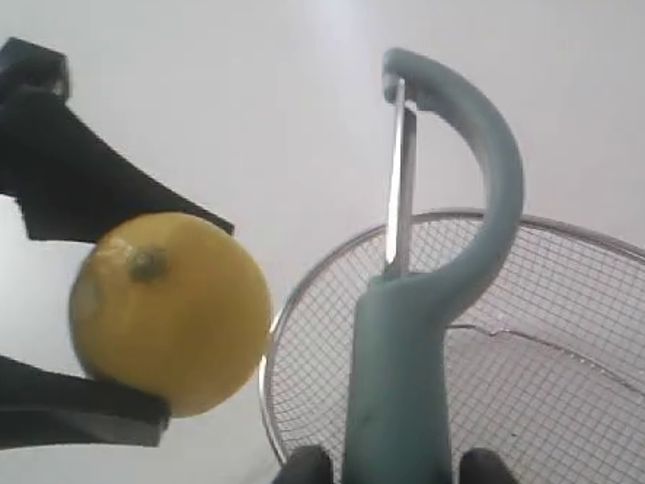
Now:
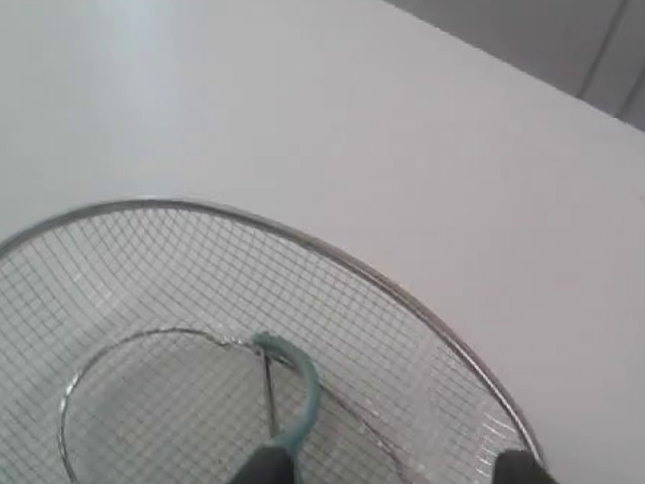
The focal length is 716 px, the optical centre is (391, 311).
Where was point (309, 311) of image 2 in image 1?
[569, 293]
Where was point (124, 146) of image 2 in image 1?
[379, 172]
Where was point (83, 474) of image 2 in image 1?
hidden
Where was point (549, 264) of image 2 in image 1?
out of view
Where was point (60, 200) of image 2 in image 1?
[337, 229]
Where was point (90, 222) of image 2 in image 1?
[370, 244]
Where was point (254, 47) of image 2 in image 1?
[476, 54]
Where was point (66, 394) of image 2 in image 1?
hidden
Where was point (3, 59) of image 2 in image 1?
[273, 118]
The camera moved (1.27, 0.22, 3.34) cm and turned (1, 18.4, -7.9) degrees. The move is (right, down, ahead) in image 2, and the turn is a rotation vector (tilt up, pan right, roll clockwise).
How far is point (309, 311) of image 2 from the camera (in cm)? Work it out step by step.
In image 1: (569, 293)
Lens distortion: small
Without the rotation = (569, 293) rotated by (-1, -18.4, 7.9) degrees = (336, 314)
Disparity in x = 336 - 309 = 27 px
Pixels from centre = 336 - 391 = -55 px
Depth = (focal length * move right - pixels from centre * move ahead) / disparity = (716 * 1.27 - (-55) * 3.34) / 27 = (909.32 - (-183.7)) / 27 = 1093.02 / 27 = 40.5 cm
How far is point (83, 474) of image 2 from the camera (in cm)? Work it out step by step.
In image 1: hidden, so can't triangulate
Depth ≈ 36.5 cm
